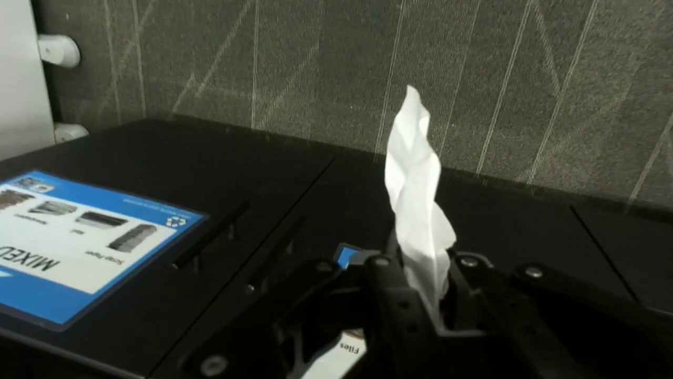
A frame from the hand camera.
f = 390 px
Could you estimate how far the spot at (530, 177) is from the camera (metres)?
0.819
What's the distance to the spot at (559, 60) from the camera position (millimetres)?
735
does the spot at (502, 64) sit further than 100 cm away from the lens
No
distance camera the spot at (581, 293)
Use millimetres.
110
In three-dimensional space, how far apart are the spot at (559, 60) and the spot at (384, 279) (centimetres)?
79.0
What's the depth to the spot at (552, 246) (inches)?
22.3
